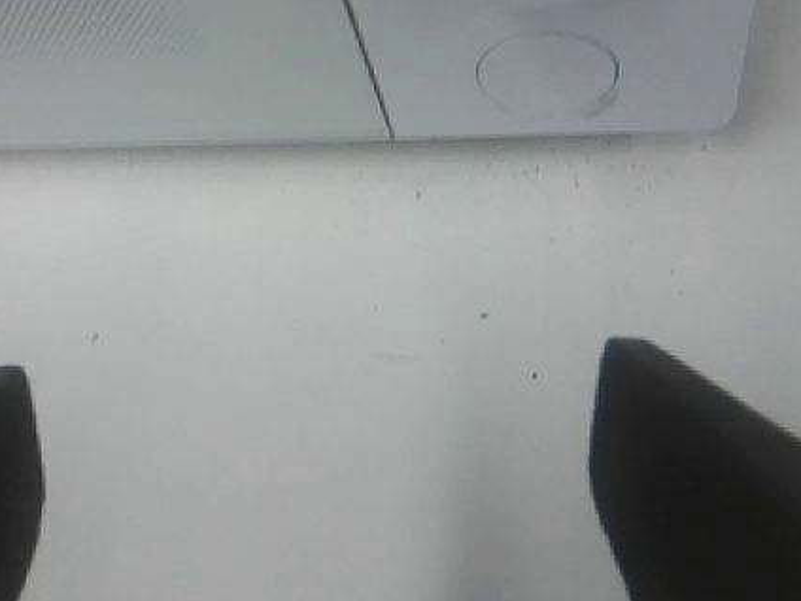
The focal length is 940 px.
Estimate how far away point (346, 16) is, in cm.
23.3
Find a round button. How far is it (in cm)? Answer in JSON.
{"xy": [548, 74], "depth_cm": 24.3}
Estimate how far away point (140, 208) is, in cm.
29.5
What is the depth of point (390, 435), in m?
0.24
